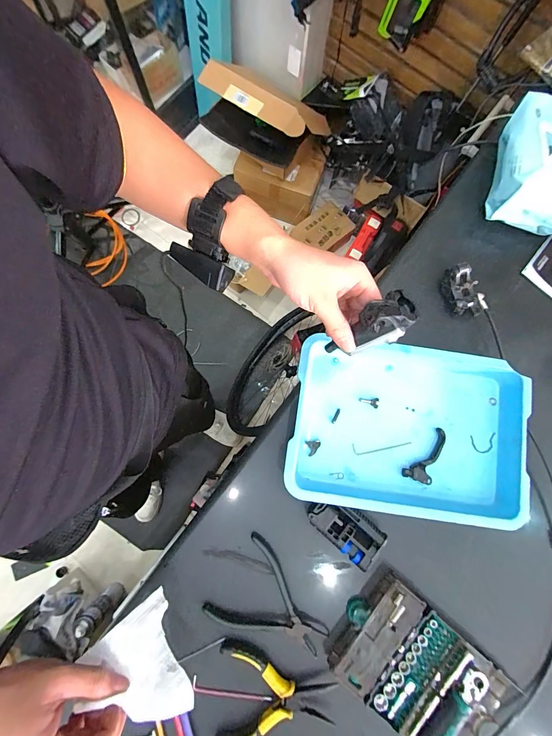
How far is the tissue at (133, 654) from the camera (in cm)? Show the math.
Edge pixels: (159, 587), (159, 722)
Physical size parallel to the image plane ≈ 14.1 cm
Size in pixels = 722 - 587 = 135 px
Focal length ≈ 320 px
Depth = focal length · physical size / size in pixels = 320 · 14.1 / 135 = 33.4 cm
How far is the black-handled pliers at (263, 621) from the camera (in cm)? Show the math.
Edge pixels: (206, 553), (317, 656)
Physical size parallel to the image plane ≈ 19.8 cm
Size in pixels = √((317 - 206)² + (656 - 553)²) = 151 px
Depth = focal length · physical size / size in pixels = 320 · 19.8 / 151 = 42.0 cm
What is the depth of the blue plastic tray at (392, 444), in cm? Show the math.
Edge pixels: (287, 445), (530, 479)
Physical size parallel to the image plane ≈ 34.3 cm
Size in pixels = √((530 - 287)² + (479 - 445)²) = 245 px
Depth = focal length · physical size / size in pixels = 320 · 34.3 / 245 = 44.8 cm
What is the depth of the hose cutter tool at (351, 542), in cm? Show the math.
Edge pixels: (309, 504), (372, 562)
Physical size parallel to the image plane ≈ 11.5 cm
Size in pixels = √((372 - 309)² + (562 - 504)²) = 86 px
Depth = focal length · physical size / size in pixels = 320 · 11.5 / 86 = 42.8 cm
